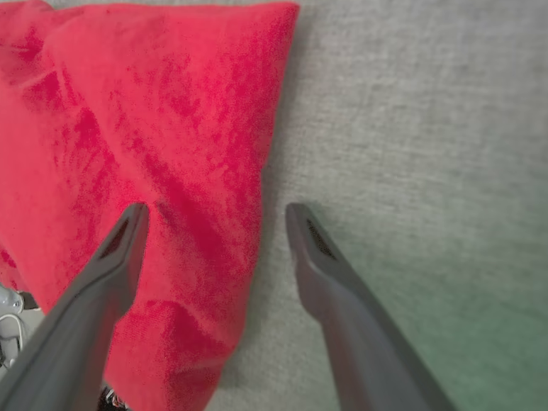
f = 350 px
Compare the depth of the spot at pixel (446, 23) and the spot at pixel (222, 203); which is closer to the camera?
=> The spot at pixel (446, 23) is closer to the camera.
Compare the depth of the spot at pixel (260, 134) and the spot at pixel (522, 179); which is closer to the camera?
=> The spot at pixel (522, 179) is closer to the camera.
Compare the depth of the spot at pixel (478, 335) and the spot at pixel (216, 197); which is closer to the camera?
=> The spot at pixel (478, 335) is closer to the camera.
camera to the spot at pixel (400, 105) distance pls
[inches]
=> About 4 inches from the camera.
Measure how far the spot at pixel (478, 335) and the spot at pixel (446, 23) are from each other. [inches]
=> It comes to 3 inches.
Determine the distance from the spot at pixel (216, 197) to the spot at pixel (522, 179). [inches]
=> Estimated: 3 inches.
